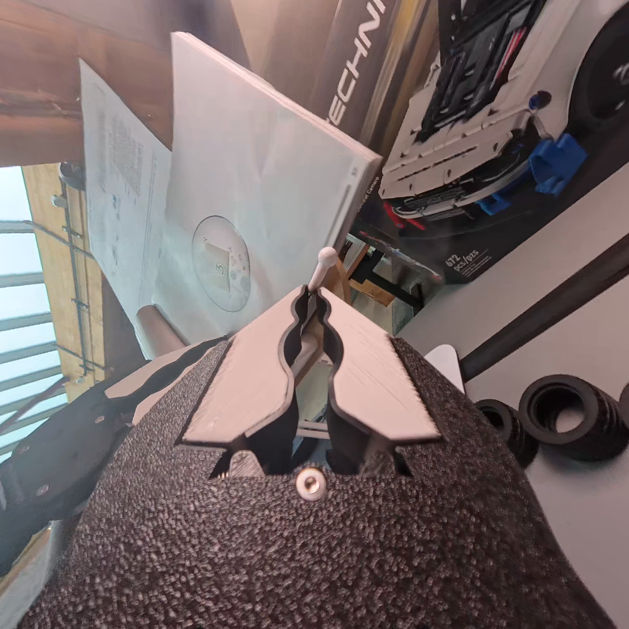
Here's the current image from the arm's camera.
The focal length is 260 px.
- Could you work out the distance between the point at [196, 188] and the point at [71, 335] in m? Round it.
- 5.58 m
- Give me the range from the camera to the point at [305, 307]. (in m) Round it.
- 0.13 m
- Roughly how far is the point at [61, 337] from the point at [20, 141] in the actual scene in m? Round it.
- 3.76 m
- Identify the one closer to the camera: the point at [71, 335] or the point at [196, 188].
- The point at [196, 188]
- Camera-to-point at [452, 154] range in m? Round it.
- 0.24 m
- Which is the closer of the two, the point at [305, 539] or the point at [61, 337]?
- The point at [305, 539]
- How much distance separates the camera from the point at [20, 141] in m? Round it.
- 1.76 m
